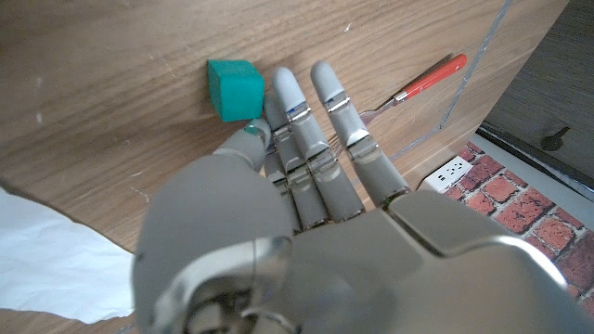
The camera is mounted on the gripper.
the paper seen at 56,269 z-depth: 0.13 m.
the spot at 284,53 depth (from camera): 0.13 m.
depth of the small green block seen at 235,88: 0.11 m.
foreground pick, the spot at 402,42 vs the spot at 214,118: The spot at 214,118.
3D distance between the small green block seen at 235,88 and the spot at 78,50: 0.06 m.
range to the spot at 414,70: 0.21 m.
farther object (the spot at 123,301 | the spot at 78,50): The spot at 123,301.
